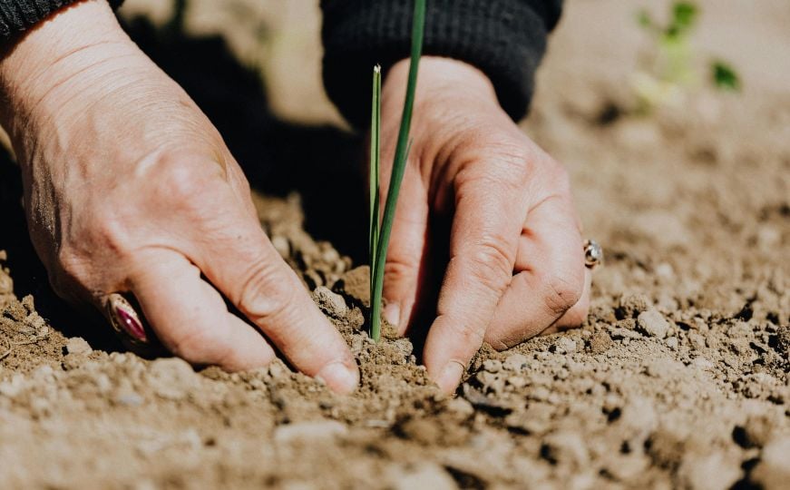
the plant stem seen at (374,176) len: 3.5in.
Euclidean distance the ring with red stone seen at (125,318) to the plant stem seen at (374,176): 4.2in.
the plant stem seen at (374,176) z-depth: 15.2in.
